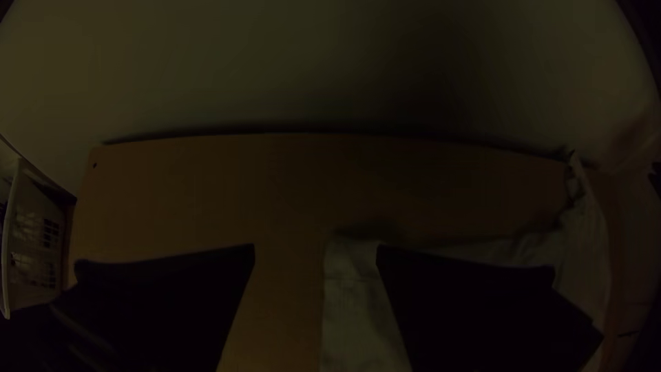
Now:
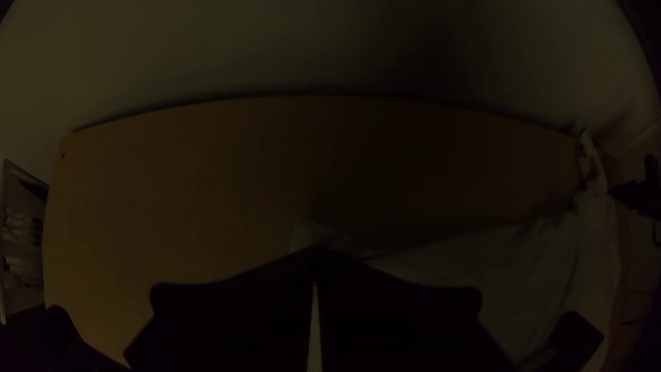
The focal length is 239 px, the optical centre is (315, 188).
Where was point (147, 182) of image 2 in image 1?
[191, 198]
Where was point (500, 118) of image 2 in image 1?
[490, 150]
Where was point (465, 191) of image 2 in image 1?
[455, 213]
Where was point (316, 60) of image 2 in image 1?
[337, 103]
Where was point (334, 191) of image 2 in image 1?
[351, 213]
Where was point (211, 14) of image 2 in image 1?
[254, 60]
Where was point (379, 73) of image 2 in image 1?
[388, 114]
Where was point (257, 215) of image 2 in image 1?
[290, 229]
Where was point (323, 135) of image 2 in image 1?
[342, 167]
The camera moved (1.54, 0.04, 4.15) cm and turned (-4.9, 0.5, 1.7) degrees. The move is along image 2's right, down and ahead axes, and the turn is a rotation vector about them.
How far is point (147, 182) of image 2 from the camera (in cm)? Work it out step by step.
Same point in image 1: (191, 198)
Lens distortion: too large to triangulate
Estimated depth ≈ 14.6 cm
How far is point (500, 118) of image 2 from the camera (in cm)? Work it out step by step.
Same point in image 1: (490, 150)
Lens distortion: too large to triangulate
Estimated depth ≈ 17.9 cm
